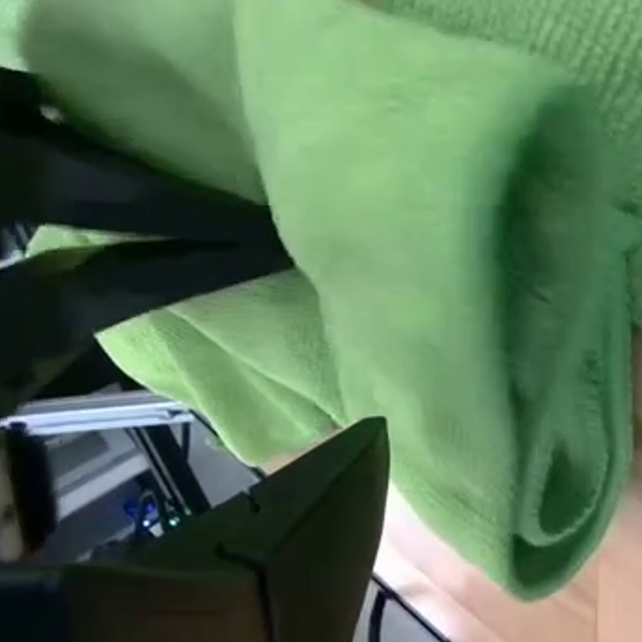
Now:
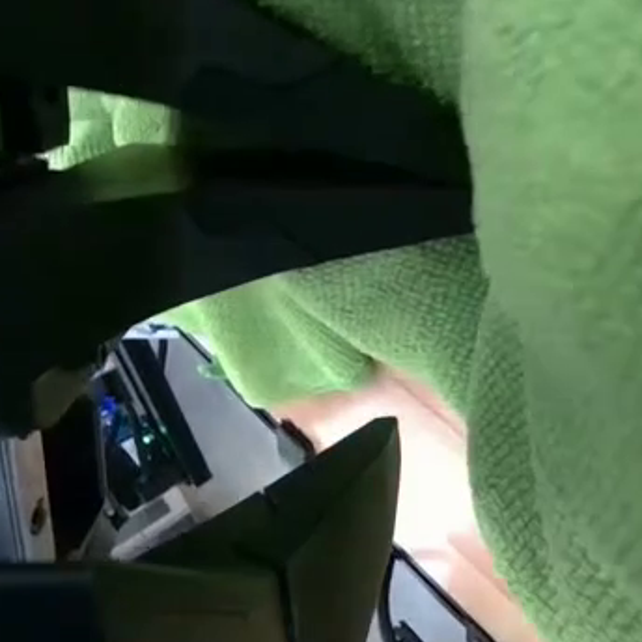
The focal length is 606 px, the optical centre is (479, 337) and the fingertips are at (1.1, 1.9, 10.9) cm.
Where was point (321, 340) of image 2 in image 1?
[286, 398]
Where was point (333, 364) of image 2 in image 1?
[301, 419]
